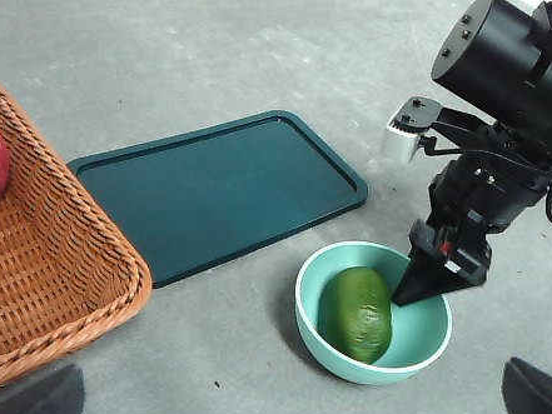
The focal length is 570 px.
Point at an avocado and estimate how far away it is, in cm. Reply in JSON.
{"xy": [356, 310], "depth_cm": 42.5}
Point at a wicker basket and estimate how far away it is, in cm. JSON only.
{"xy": [36, 278], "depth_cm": 43.1}
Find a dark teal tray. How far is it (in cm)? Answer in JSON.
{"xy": [219, 189], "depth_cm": 55.3}
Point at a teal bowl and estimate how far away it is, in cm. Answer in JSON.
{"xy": [381, 377], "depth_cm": 40.1}
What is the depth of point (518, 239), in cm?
59.6
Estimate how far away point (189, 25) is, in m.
0.759
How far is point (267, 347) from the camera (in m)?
0.445
